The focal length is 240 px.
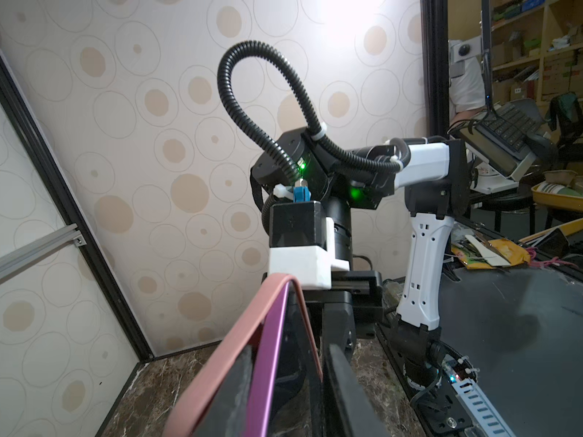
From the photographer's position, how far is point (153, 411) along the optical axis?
0.60 metres

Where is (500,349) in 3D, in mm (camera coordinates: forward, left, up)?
(529, -448, -262)

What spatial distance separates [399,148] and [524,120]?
2.365 feet

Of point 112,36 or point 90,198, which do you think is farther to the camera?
point 90,198

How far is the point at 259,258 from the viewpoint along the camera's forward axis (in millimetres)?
760

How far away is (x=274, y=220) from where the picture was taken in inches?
5.61

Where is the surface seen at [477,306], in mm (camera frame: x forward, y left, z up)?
(641, -482, -213)

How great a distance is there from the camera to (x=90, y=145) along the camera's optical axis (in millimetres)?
635

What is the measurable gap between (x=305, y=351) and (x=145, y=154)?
2.280ft

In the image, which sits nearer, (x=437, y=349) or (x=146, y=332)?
(x=437, y=349)

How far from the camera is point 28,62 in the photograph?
57.7cm

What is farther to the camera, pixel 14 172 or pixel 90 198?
pixel 90 198

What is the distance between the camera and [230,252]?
0.75m

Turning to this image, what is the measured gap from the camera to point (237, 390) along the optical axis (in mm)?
70

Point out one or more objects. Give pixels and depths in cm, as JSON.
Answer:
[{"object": "phone", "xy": [275, 341], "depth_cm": 8.6}]

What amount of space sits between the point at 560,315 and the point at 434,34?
0.68 metres

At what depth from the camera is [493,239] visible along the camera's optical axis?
880 mm

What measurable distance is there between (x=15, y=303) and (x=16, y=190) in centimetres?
23.9
